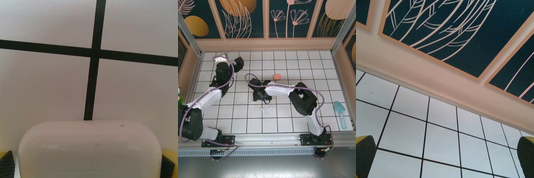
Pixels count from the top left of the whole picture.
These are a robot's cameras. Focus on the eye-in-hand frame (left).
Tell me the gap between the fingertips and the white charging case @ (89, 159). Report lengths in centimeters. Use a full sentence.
Right now, the white charging case @ (89, 159) is 2.2 centimeters from the gripper tips.
